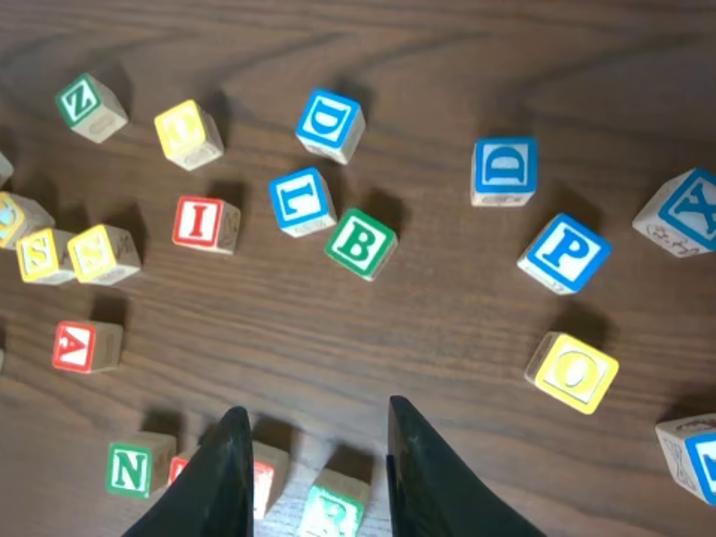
Operator: Turn this photo 90° to the right: does the red-faced cube near (209,217) end up below or above the green cube near (361,245)?
A: above B: below
Robot: A: above
Operator: In a pixel editor, which arrow, left or right, would you hold to drag a marker placed on the green cube near (361,245) over to the red-faced cube near (209,217)?
A: right B: left
Robot: B: left
Operator: Trimming the picture strip by strip from its bottom, does the yellow cube near (570,372) survive longer than the green cube near (361,245)?
A: yes B: no
Robot: B: no
